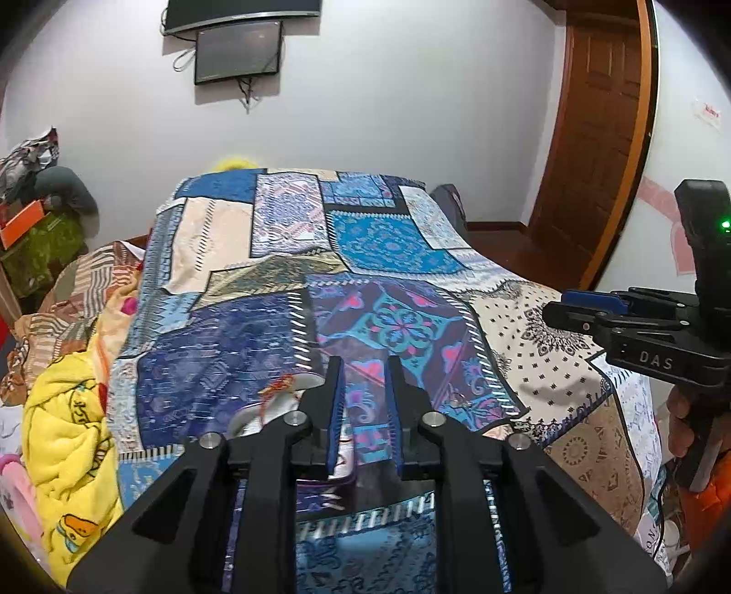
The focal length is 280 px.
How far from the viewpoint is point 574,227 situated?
4.989ft

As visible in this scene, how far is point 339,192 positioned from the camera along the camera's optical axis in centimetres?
69.5

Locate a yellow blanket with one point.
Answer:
[68,438]

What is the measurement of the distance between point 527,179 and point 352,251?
6.417ft

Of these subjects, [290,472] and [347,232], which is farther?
[347,232]

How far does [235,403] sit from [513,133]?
2090 millimetres

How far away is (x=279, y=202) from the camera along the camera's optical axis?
633mm

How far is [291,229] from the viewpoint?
0.588m

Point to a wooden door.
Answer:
(593,137)

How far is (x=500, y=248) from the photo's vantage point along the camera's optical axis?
1816mm

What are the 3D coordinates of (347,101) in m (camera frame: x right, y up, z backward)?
(-0.096, 0.955, -1.154)

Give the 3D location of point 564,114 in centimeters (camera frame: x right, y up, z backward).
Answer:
(140.4, 128.5, -131.1)

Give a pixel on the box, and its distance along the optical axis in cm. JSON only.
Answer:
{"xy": [274, 401], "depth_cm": 20.5}

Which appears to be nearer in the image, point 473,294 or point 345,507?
point 345,507

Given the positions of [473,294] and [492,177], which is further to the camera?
[492,177]

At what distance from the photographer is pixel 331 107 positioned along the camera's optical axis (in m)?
1.155

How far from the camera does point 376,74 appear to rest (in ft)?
3.583

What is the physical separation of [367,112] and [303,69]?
1.316 ft

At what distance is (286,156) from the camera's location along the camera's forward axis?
125.1 centimetres

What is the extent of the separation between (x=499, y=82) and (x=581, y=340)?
5.822ft
